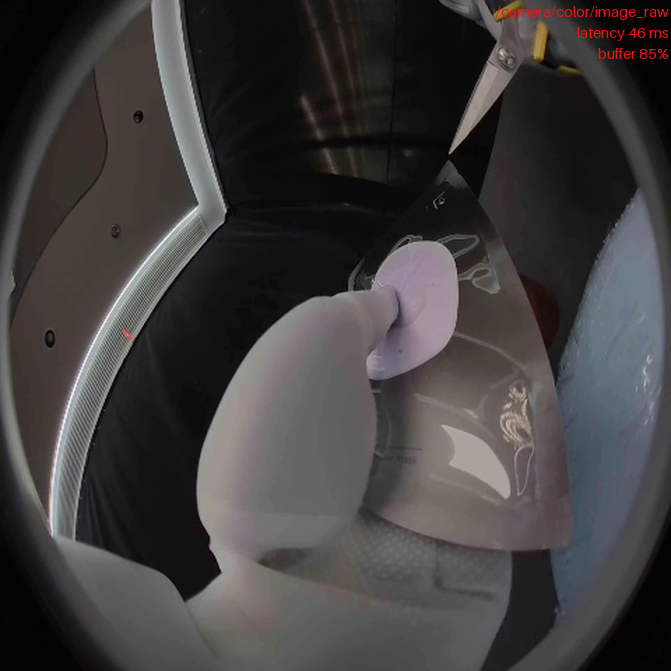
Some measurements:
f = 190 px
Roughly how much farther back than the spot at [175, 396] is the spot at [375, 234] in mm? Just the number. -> 363
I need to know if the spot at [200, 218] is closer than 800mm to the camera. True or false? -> False
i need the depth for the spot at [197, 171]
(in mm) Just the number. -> 912
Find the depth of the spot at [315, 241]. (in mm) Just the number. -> 1014
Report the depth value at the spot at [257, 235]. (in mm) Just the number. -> 1111
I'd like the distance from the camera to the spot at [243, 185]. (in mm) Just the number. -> 1100
